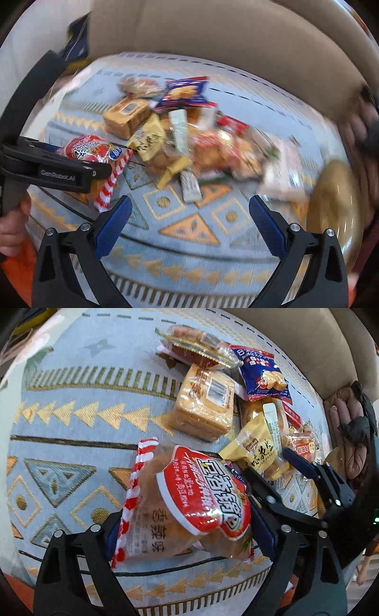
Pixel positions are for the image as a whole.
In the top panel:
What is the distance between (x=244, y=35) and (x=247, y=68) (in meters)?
0.117

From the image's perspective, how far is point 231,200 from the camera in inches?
7.59

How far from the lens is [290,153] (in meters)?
0.219

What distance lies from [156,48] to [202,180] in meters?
0.461

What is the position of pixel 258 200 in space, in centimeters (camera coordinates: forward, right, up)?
(9.4, 4.9, -3.2)

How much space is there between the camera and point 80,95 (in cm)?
26.2

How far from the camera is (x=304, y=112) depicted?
14.04 inches

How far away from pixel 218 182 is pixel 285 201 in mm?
123

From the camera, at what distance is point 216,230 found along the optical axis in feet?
0.555

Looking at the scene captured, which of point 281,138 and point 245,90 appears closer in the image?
point 281,138

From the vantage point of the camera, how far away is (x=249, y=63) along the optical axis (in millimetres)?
376

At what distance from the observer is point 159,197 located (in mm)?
184

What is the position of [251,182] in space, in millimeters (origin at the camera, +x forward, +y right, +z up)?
(209, 93, -38)

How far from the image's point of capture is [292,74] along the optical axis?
1.153 ft

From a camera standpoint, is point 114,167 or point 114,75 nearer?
point 114,167

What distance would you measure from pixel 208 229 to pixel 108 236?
0.132 m

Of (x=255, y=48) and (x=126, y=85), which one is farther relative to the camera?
(x=255, y=48)
